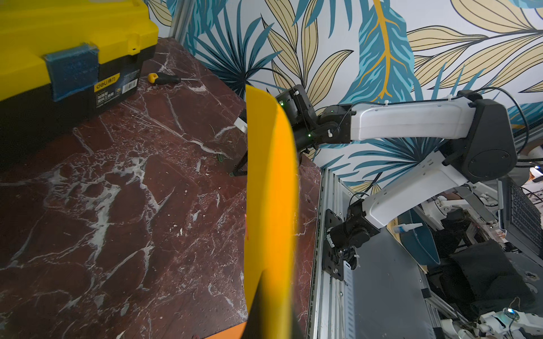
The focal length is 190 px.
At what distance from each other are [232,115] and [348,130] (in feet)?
1.243

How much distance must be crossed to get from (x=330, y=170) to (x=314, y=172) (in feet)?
0.398

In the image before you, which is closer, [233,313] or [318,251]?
[233,313]

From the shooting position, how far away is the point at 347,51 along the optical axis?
1.865 feet

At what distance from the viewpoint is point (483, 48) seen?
0.483 meters

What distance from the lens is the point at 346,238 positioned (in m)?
0.516

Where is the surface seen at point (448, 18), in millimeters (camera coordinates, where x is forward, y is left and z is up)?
(472, -443, 350)

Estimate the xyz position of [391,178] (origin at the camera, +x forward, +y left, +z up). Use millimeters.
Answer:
(761, -484, -39)

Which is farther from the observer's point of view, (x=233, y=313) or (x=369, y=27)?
(x=369, y=27)

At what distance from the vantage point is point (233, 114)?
2.049 feet

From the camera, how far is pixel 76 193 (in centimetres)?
28.3

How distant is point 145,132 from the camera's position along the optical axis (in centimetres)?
40.4

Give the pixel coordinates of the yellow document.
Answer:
(270, 191)

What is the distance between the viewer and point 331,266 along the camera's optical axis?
504 mm

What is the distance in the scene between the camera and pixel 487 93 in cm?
53.2

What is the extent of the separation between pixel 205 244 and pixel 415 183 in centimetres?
43.2

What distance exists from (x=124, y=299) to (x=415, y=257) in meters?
1.000

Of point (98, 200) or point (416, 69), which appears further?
point (416, 69)
